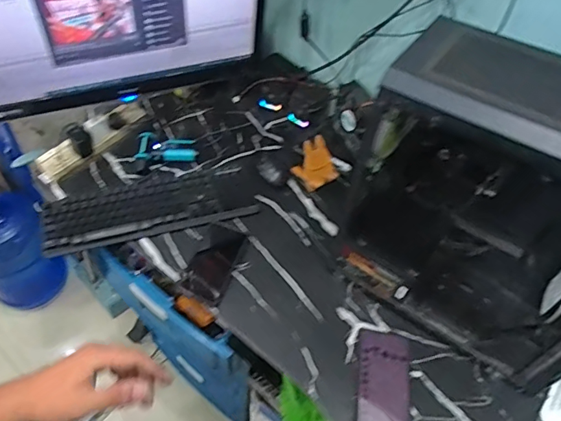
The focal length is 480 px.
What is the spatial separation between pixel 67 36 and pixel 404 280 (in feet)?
2.344

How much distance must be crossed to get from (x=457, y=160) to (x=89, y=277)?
134.6 centimetres

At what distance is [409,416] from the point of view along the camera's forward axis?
75.7cm

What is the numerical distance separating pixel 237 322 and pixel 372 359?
0.743 ft

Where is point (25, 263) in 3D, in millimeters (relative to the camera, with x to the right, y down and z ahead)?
(-821, 171, 1447)

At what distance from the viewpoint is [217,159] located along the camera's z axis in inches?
41.92

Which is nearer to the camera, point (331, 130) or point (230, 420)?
point (331, 130)

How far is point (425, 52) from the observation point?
0.594m

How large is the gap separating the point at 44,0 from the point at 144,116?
406mm

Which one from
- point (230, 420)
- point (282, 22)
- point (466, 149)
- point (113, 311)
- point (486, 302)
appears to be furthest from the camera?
point (113, 311)

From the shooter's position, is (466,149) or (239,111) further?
(239,111)

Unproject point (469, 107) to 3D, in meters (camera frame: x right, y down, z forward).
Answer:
(0.208, -0.117, 0.559)

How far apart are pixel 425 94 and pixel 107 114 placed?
75.5cm

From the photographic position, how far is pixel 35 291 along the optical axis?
1574 mm

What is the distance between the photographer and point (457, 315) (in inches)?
33.95

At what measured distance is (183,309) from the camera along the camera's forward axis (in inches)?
38.28

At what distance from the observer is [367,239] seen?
92.8cm

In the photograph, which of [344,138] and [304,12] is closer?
[304,12]

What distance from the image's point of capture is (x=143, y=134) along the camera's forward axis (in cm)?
104.7

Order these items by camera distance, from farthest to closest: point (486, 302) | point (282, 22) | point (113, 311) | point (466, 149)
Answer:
point (113, 311) > point (282, 22) > point (486, 302) > point (466, 149)

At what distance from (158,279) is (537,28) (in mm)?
877

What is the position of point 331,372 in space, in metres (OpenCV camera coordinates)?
(0.078, 0.259, 0.796)

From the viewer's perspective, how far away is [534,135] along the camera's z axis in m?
0.534
